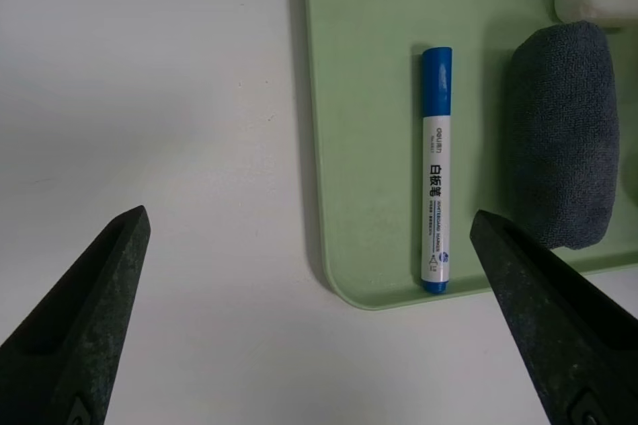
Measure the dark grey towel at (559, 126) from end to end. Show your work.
Physical span ≈ 12.2 cm
Edge pixels: (553, 26), (568, 247)
Span in the image = sqrt((568 - 553)^2 + (247 - 26)^2) = 222 px
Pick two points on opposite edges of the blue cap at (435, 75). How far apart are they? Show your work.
Physical span ≈ 3.7 cm
Edge pixels: (435, 116), (436, 48)
Span in the image = sqrt((436 - 435)^2 + (116 - 48)^2) = 68 px
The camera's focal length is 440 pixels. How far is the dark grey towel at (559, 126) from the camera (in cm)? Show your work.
Distance from the camera = focal length * physical span / span in the image = 440 * 12.2 / 222 = 24.2 cm
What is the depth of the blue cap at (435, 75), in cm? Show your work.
Distance from the camera = focal length * physical span / span in the image = 440 * 3.7 / 68 = 23.9 cm
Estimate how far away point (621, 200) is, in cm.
30.5
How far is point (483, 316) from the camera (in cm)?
29.6
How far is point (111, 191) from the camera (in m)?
0.232
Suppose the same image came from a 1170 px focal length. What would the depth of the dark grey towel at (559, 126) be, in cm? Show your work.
Distance from the camera = focal length * physical span / span in the image = 1170 * 12.2 / 222 = 64.3 cm
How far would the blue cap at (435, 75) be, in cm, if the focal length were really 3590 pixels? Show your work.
Distance from the camera = focal length * physical span / span in the image = 3590 * 3.7 / 68 = 195.3 cm
